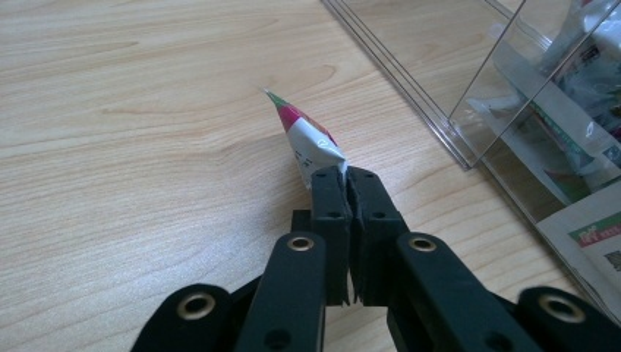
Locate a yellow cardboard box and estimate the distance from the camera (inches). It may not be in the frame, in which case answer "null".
null
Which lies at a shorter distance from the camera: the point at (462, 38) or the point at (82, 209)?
point at (82, 209)
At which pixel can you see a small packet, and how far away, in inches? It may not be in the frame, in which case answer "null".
(306, 143), 5.0 in
